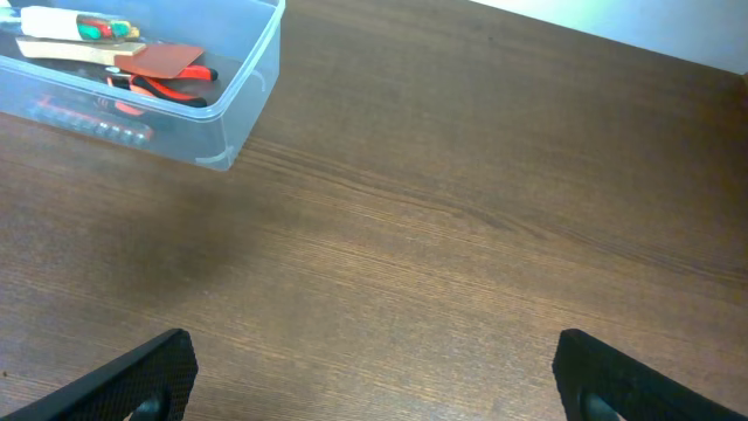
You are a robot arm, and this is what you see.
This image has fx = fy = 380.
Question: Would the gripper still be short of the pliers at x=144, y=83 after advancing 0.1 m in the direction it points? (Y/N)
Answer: Y

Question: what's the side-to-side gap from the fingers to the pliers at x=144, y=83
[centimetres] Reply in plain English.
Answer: With respect to the gripper tips, the lateral displacement of the pliers at x=144, y=83 is 24.0 cm to the left.

